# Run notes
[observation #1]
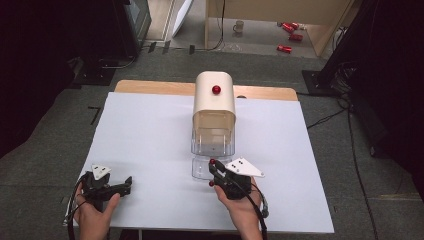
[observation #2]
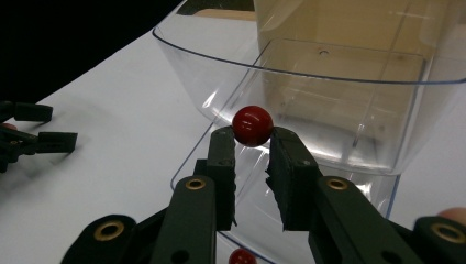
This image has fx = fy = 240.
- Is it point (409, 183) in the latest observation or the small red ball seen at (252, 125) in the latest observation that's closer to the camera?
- The small red ball seen at (252, 125) in the latest observation
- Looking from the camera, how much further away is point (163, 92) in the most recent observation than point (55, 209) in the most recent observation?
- ~110 mm
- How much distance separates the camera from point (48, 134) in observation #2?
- ~268 mm
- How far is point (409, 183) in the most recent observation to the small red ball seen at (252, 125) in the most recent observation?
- ~169 mm
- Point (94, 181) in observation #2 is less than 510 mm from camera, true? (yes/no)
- Yes
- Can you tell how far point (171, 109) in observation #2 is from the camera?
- ~323 mm
